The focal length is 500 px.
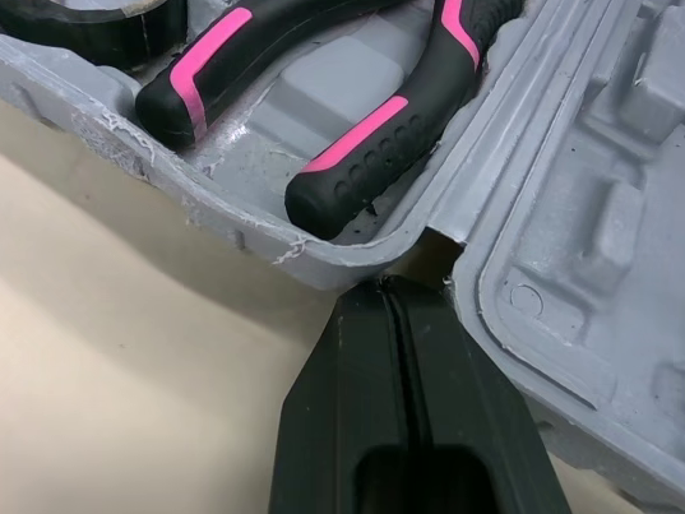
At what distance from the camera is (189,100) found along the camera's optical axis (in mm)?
97

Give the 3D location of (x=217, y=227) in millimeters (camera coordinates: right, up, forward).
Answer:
(-24, 6, 95)

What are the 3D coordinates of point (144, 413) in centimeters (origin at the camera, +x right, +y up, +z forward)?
(-3.4, -2.7, 8.8)

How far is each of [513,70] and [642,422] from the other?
8.2 cm

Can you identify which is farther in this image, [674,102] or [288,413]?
[674,102]

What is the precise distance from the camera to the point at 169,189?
0.309 ft

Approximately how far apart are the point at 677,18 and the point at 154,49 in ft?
0.49

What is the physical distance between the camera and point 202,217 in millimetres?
95

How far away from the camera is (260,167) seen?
0.357 ft

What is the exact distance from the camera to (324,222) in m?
0.09

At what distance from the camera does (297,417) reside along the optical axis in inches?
2.66

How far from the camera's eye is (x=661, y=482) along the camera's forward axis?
0.255 ft

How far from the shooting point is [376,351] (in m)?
0.07

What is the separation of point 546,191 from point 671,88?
2.08 inches

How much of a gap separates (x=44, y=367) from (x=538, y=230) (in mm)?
101

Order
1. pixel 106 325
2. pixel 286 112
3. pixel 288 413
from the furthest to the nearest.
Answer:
1. pixel 286 112
2. pixel 106 325
3. pixel 288 413

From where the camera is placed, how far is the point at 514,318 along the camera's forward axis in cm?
8.6

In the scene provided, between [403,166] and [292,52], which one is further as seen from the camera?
[292,52]

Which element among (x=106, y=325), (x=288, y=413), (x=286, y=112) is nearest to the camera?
(x=288, y=413)

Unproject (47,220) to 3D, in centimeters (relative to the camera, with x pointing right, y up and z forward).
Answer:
(-5.9, 0.7, 10.1)

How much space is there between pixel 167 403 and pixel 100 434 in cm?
1.1

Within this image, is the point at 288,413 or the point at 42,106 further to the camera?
the point at 42,106

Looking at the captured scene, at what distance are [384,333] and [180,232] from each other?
0.05 m
